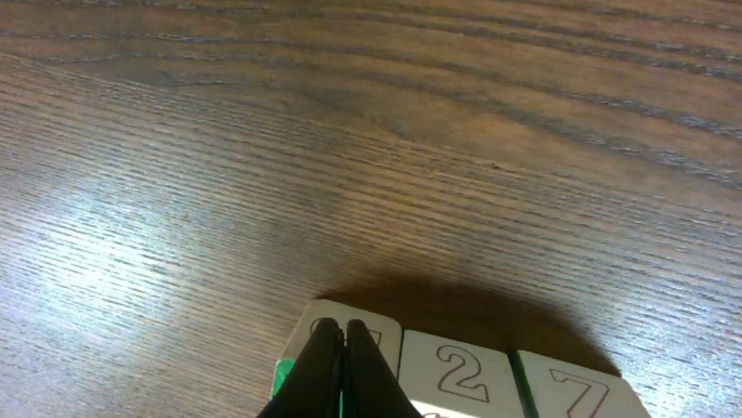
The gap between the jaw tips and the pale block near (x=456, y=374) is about 3.4 centimetres.
